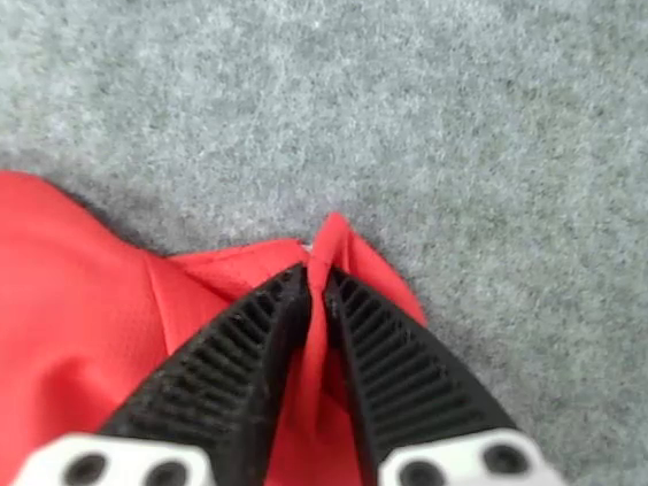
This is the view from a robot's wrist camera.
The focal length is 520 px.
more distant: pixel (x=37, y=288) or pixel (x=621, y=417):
pixel (x=621, y=417)
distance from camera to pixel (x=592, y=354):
14.3 cm
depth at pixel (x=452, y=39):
12.7 cm
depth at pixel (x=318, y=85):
12.7 cm
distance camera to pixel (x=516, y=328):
14.0 cm
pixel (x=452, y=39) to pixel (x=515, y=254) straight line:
5.7 cm
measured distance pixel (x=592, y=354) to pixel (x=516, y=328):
2.3 cm
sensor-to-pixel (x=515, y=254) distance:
13.7 cm
